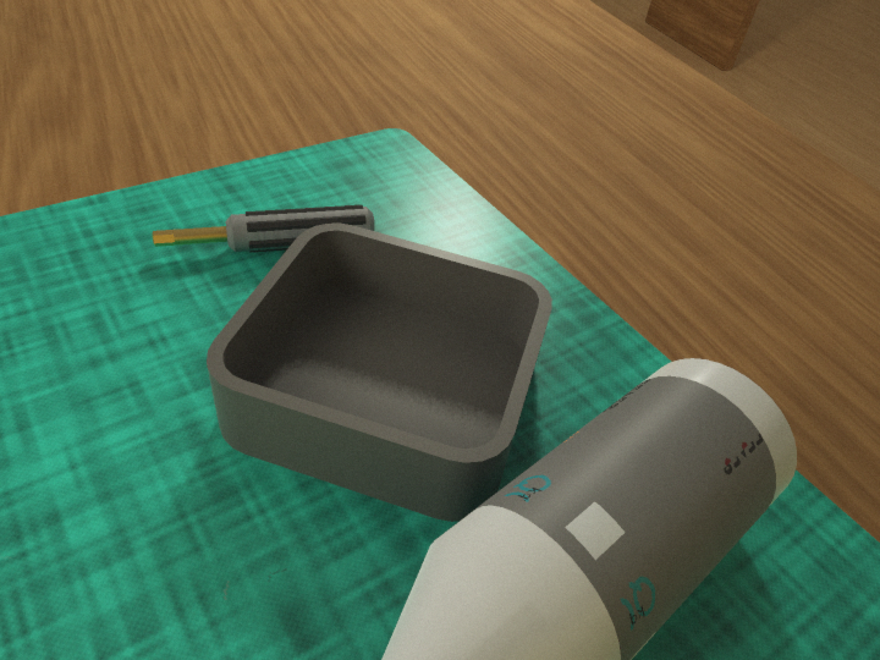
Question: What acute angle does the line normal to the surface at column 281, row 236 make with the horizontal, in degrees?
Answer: About 23 deg.

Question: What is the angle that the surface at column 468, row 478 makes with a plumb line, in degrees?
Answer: About 0 deg.

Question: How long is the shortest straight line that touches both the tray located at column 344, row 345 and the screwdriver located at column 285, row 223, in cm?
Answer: About 2.5 cm.

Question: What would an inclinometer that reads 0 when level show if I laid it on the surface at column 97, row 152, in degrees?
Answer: About 0 deg.

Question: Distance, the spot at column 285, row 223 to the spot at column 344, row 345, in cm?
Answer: About 7.8 cm.

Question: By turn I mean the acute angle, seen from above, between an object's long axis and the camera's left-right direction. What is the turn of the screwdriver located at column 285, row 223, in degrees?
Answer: About 15 deg.

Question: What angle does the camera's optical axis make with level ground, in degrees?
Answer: About 44 deg.

